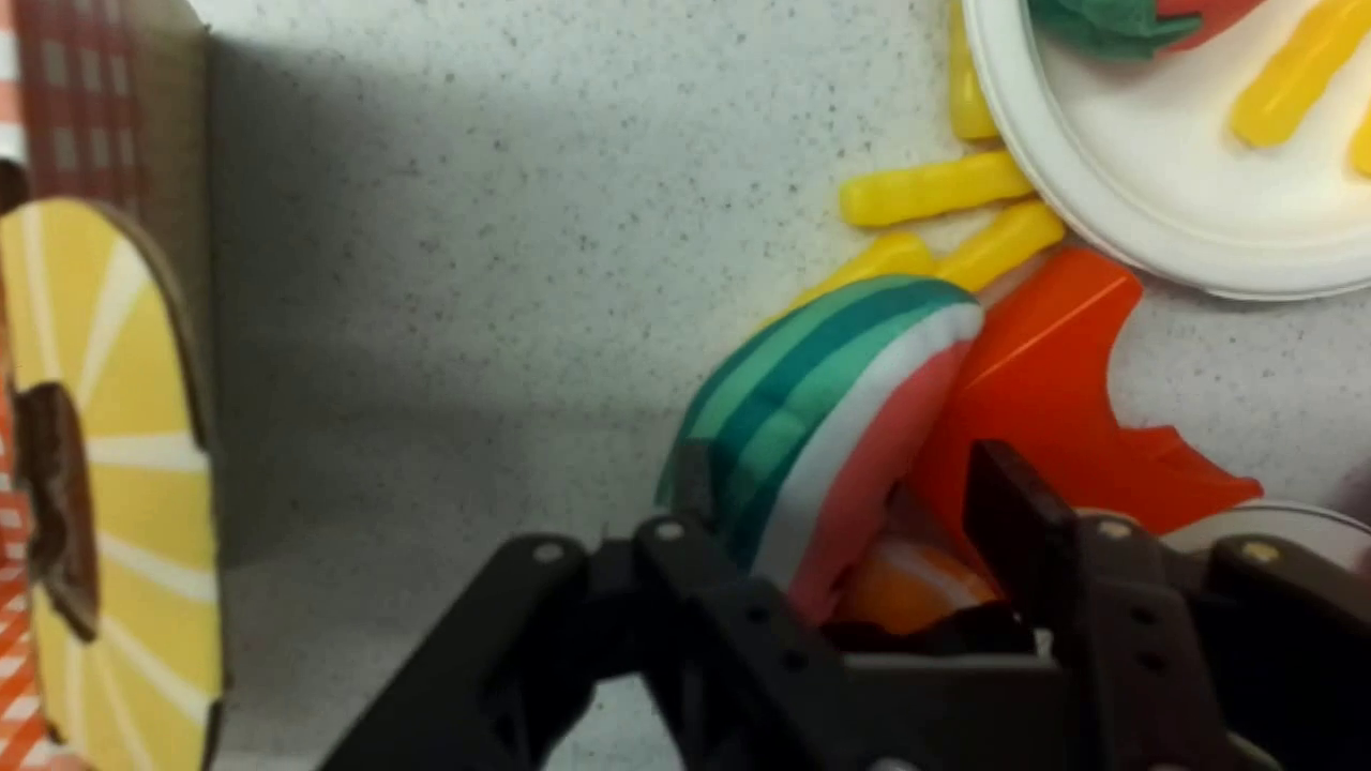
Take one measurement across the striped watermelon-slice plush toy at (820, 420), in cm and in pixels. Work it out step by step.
Real size ≈ 4.6 cm
Edges: (717, 368), (910, 466)
Apparent size = √((910 − 717)² + (466 − 368)²) = 216 px
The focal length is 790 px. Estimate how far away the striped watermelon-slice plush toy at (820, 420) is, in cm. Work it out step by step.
Distance from the camera = focal length × real size / apparent size = 790 × 4.6 / 216 = 16.8 cm
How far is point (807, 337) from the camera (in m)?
0.161
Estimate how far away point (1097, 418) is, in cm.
17.5
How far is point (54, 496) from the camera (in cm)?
10.5
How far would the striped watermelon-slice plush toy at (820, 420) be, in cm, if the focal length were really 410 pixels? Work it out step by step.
Distance from the camera = focal length × real size / apparent size = 410 × 4.6 / 216 = 8.7 cm
